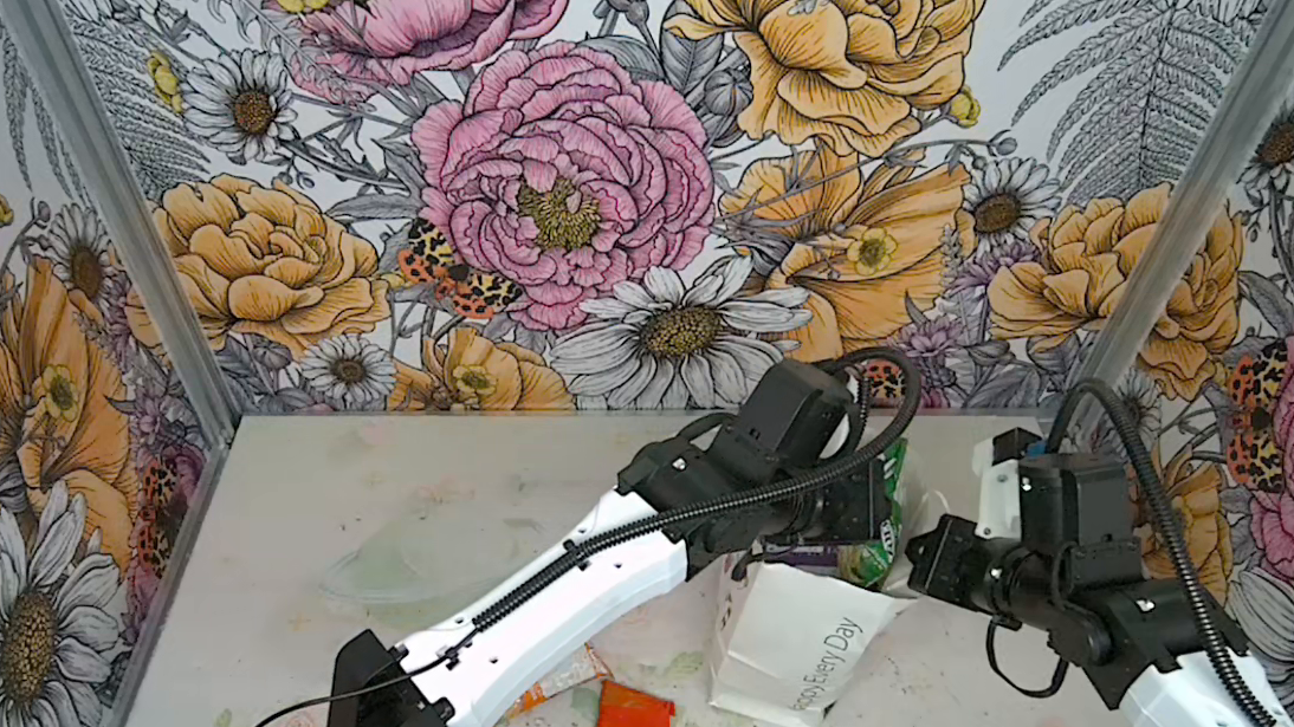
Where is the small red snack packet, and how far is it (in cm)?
(627, 725), 92.3 cm
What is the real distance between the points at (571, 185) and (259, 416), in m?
0.571
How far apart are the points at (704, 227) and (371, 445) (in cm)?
52.5
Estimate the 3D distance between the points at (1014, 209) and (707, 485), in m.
0.705
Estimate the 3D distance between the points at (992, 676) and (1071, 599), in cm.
10.7
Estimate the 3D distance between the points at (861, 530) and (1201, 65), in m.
0.672
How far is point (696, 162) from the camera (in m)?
0.990
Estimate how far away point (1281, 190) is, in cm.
91.1
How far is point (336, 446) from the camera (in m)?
1.211
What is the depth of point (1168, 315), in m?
1.096
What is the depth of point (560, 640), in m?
0.532
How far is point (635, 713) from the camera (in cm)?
93.4
